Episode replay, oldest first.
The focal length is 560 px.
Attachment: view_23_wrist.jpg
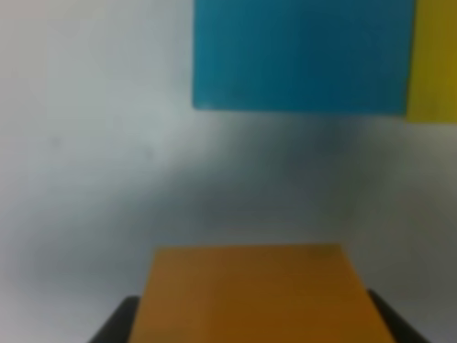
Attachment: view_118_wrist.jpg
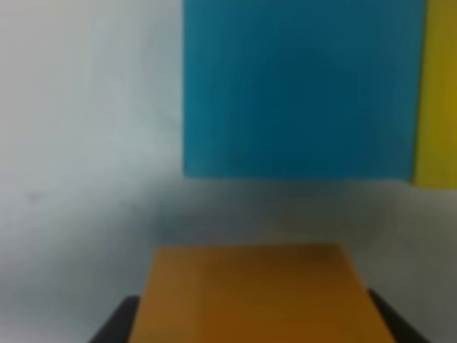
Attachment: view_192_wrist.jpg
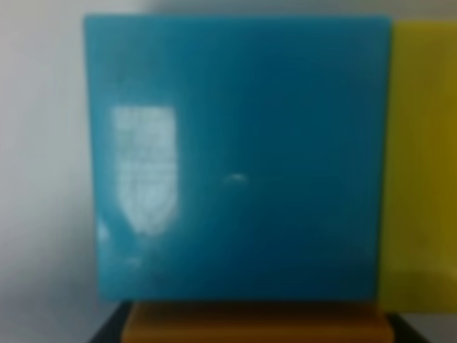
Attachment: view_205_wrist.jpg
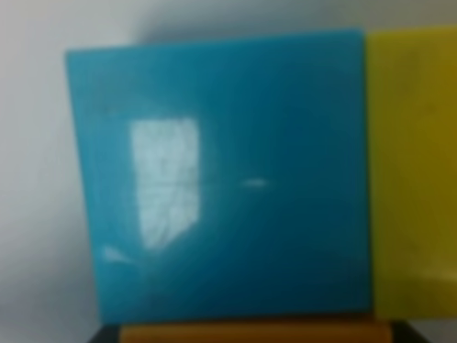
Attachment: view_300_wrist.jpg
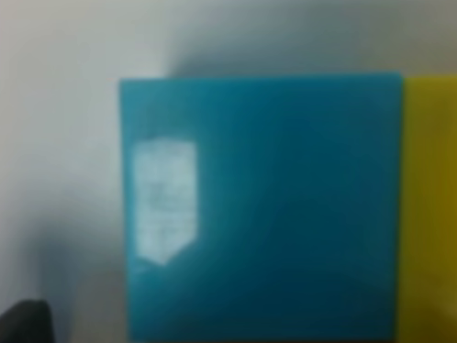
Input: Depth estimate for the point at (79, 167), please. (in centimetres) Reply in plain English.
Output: Approximately 12.5 cm.
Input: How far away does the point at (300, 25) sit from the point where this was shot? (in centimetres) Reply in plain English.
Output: Roughly 12.6 cm from the viewpoint.
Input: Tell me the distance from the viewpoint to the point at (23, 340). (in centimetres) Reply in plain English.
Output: 11.5 cm from the camera.
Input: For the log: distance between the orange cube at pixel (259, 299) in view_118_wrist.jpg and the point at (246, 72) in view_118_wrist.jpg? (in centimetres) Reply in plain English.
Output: Roughly 4.5 cm.
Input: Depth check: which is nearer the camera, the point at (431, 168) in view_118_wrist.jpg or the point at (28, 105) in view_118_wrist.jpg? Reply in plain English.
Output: The point at (431, 168) in view_118_wrist.jpg is closer.
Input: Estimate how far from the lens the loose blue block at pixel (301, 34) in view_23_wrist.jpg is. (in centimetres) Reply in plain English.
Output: Maybe 10.5 cm.
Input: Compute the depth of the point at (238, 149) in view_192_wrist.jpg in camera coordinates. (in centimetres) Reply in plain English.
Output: Looks like 8.1 cm.
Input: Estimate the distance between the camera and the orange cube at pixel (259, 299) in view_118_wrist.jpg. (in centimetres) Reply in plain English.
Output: Estimated at 11.1 cm.
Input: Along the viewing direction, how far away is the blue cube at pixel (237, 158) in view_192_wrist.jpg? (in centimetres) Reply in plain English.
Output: About 8.1 cm.
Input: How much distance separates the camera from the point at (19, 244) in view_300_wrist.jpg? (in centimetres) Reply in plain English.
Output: Roughly 12.9 cm.
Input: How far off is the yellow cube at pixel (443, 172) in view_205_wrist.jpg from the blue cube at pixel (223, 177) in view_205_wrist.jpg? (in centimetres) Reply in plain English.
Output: I get 3.3 cm.
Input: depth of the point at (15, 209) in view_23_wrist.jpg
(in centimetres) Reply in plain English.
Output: Its depth is about 15.7 cm.
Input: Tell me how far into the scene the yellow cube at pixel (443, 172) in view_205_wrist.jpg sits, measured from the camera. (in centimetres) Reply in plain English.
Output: Roughly 8.5 cm.
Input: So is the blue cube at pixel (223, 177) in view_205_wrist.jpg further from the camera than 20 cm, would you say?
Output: No.
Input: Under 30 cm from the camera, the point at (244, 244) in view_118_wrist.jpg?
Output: Yes.
